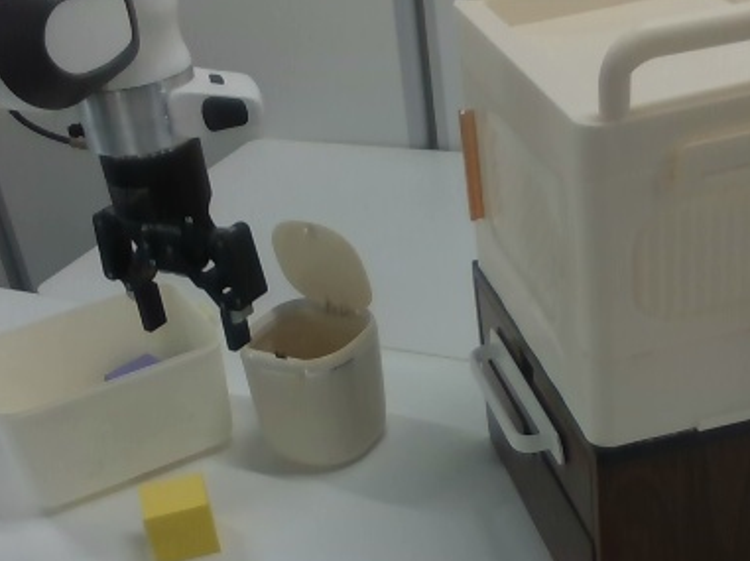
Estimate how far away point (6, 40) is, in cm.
71.7
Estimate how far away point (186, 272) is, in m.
0.909
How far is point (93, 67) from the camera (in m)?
0.753
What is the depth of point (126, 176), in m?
0.860
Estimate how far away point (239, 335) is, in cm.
92.8
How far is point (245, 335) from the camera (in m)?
0.934
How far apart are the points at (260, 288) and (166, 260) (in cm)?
8.0
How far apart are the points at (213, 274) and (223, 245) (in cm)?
4.0
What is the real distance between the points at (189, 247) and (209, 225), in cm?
2.2
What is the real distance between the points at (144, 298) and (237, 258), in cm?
12.5
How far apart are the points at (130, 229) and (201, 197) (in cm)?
7.6
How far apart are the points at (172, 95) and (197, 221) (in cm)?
9.8
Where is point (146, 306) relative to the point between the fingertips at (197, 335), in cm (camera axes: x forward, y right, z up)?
0.6, -4.3, 2.5
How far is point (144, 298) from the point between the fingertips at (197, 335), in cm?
5.3
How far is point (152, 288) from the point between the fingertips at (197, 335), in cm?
5.5
